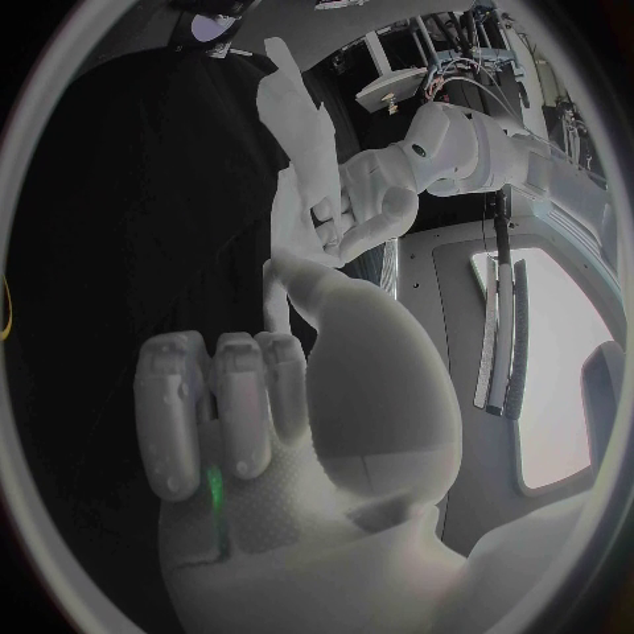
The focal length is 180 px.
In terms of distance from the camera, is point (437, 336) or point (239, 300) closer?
point (239, 300)

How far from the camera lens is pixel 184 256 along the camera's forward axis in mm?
386

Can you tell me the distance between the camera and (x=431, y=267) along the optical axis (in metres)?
1.95

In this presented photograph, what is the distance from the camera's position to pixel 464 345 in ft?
3.88

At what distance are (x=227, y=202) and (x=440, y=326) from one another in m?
1.80

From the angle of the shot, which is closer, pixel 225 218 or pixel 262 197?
pixel 225 218

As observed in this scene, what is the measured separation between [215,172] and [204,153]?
0.07 m

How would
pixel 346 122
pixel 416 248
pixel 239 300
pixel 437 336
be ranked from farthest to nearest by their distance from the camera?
pixel 416 248 > pixel 346 122 > pixel 437 336 > pixel 239 300

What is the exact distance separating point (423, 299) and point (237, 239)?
1907 millimetres

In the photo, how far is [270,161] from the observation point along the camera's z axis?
2.150 ft

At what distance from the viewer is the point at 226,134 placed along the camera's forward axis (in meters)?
0.46

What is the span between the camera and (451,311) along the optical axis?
1.45 meters

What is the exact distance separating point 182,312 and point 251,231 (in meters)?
0.33

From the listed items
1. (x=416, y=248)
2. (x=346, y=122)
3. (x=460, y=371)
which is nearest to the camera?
(x=460, y=371)

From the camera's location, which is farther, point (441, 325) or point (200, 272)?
point (441, 325)

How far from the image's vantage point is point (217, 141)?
0.44m

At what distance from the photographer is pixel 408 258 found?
2.29 metres

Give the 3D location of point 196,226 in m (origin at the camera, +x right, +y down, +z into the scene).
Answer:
(-0.325, -0.202, 0.410)

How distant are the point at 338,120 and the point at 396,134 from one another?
3.180ft

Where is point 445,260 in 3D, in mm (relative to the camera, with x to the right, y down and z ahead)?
(1714, -576, 1864)

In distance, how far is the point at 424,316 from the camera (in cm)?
159.5

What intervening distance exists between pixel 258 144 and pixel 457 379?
172.6 cm

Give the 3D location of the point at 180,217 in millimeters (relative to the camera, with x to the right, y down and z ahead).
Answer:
(-352, -213, 368)
